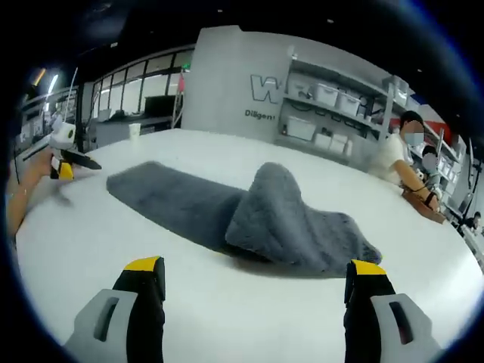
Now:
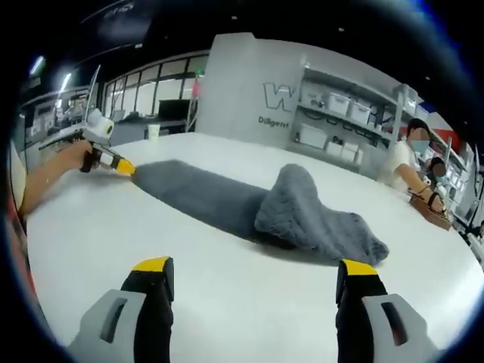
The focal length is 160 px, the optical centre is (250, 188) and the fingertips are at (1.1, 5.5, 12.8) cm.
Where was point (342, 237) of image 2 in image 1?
[330, 243]
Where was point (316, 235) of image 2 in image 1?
[297, 246]
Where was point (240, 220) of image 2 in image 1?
[213, 229]
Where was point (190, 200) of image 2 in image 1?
[164, 208]
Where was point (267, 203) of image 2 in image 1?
[241, 210]
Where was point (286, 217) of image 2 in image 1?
[260, 228]
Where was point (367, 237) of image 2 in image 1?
[357, 242]
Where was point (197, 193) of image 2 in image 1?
[170, 198]
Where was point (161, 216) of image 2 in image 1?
[132, 227]
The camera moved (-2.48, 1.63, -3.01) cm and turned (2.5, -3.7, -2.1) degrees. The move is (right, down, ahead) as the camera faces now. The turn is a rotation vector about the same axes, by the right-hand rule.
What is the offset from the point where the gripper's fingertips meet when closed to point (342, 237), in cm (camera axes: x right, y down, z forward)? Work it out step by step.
In image 1: (330, 243)
Lens distortion: noticeable, but triangulation still works here
Without the rotation = (330, 243) rotated by (-2.5, 3.7, 2.1) degrees = (343, 256)
Parallax in y = 256 - 237 = 19 px
Pixels from centre = 256 - 188 = 68 px
Depth = (focal length · move down - pixels from centre · move ahead) / parallax = (160 · 1.63 - 68 · (-3.01)) / 19 = (260.8 - (-204.68)) / 19 = 465.48 / 19 = 24.5 cm
Right of the camera ≈ 16.7 cm
Down from the camera ≈ 8.8 cm
From the fingertips = (right, down, depth) - fingertips = (16.7, 8.8, 24.5) - (1.1, 5.5, 12.8) = (15.6, 3.3, 11.7) cm
If I closed now, would that point be between the fingertips? no
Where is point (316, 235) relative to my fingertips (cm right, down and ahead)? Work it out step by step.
In image 1: (297, 246)
Lens distortion: small
Without the rotation = (297, 246) rotated by (-2.5, 3.7, 2.1) degrees = (307, 257)
Parallax in y = 257 - 235 = 22 px
Pixels from centre = 257 - 188 = 69 px
Depth = (focal length · move down - pixels from centre · move ahead) / parallax = (160 · 1.63 - 69 · (-3.01)) / 22 = (260.8 - (-207.69)) / 22 = 468.49 / 22 = 21.3 cm
Right of the camera ≈ 9.6 cm
Down from the camera ≈ 6.8 cm
From the fingertips = (right, down, depth) - fingertips = (9.6, 6.8, 21.3) - (1.1, 5.5, 12.8) = (8.5, 1.3, 8.5) cm
If I closed now, would that point be between the fingertips? no
